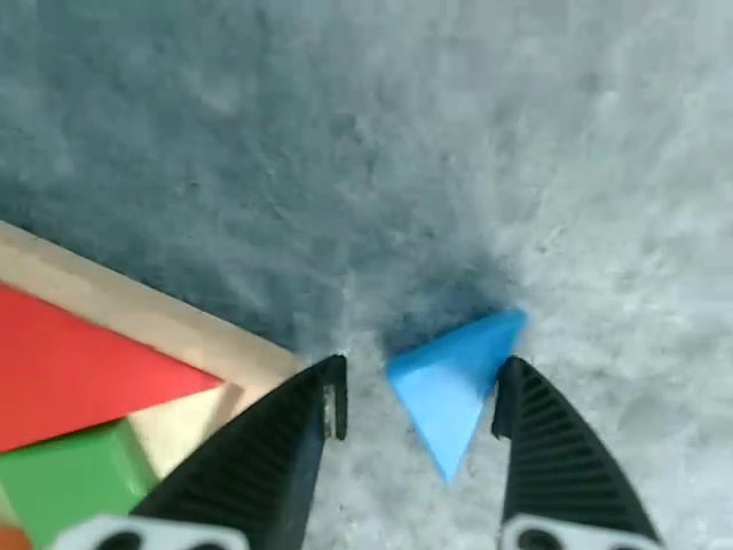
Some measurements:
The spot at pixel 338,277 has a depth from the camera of 12.1cm.
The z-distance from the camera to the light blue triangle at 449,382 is 11.5cm.
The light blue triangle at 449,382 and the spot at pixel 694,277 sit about 6.2cm from each other.
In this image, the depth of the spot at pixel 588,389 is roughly 12.8cm.
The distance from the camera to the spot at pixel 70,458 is 12.5cm.
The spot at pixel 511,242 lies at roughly 11.8cm from the camera.
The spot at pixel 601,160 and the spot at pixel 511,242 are 2.6cm apart.
